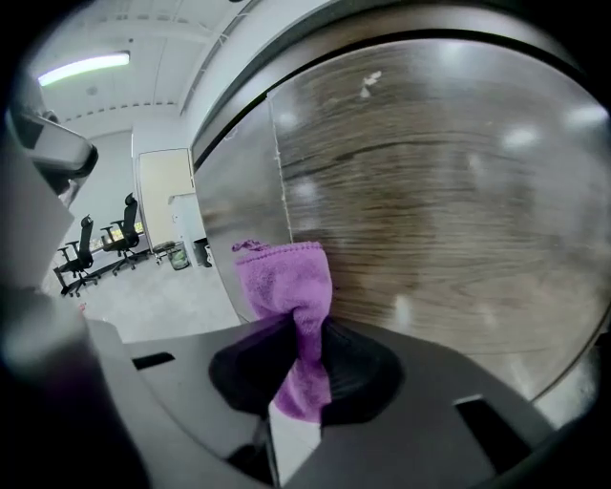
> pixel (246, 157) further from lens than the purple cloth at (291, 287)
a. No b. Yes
b
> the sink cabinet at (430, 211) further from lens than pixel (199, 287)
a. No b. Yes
a
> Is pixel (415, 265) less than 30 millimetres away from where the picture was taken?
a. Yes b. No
b
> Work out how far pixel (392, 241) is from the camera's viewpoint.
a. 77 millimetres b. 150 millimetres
a
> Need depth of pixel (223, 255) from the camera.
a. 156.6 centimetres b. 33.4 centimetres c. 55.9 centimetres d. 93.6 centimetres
b
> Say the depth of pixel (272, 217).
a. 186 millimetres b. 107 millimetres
a
